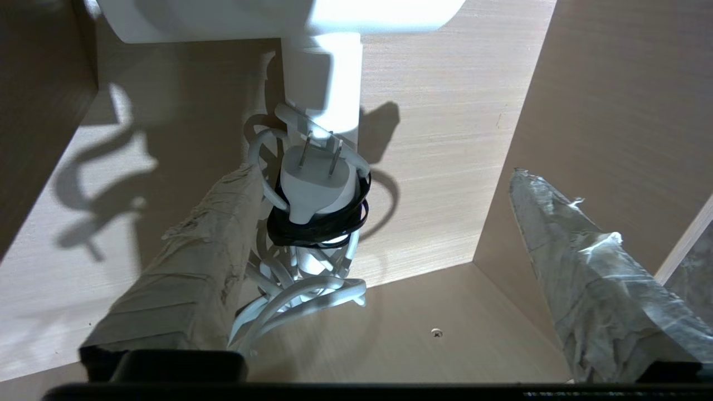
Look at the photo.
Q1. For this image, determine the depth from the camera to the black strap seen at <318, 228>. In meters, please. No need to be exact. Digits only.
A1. 0.18

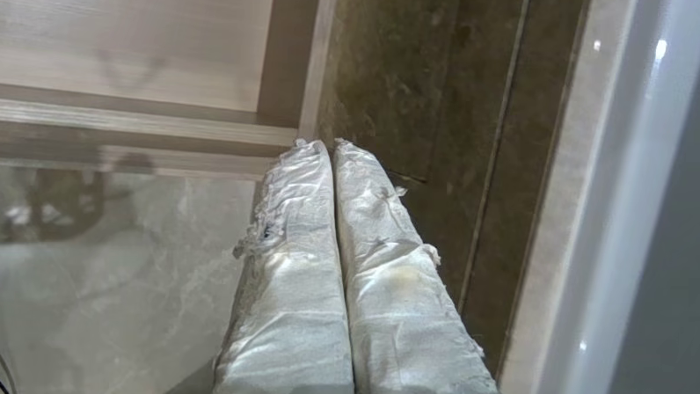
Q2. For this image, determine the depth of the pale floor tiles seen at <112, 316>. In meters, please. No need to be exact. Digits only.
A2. 0.88

